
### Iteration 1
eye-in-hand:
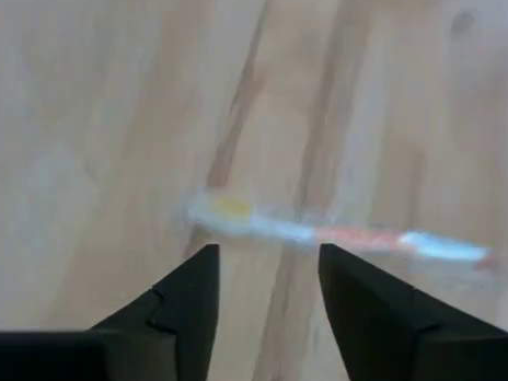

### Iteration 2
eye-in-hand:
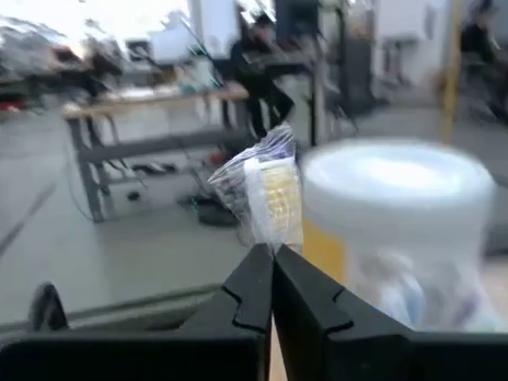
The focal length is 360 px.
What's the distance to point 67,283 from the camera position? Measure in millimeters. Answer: 1875 millimeters
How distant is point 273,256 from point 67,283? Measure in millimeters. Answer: 2113 millimeters
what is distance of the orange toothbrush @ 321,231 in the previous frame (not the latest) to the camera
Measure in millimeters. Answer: 202 millimeters
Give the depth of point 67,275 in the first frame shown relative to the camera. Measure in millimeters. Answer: 156 millimeters
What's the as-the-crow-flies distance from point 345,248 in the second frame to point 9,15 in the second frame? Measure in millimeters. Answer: 5896 millimeters
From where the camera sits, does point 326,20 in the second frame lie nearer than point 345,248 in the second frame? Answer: no
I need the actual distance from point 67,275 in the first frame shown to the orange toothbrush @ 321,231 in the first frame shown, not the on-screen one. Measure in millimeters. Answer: 132 millimeters
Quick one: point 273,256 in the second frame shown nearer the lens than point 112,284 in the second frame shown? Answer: yes
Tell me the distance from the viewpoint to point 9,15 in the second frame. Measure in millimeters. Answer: 4494 millimeters
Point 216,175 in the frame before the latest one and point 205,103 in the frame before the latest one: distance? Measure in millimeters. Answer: 44 millimeters
